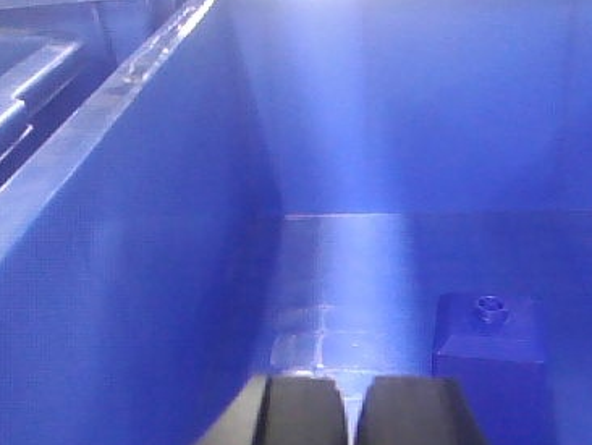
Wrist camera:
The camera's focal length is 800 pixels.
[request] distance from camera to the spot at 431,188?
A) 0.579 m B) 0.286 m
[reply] A) 0.579 m
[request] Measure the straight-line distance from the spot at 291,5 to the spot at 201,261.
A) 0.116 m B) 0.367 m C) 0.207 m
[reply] C) 0.207 m
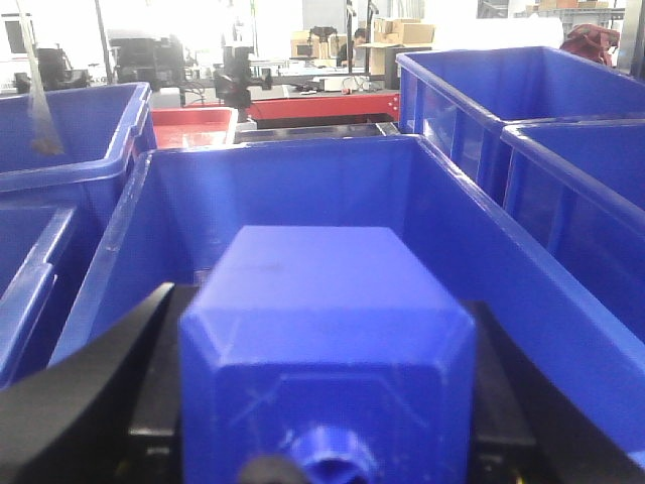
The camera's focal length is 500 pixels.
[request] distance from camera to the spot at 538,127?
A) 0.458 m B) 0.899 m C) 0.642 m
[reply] C) 0.642 m
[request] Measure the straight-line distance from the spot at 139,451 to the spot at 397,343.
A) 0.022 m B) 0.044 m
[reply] B) 0.044 m
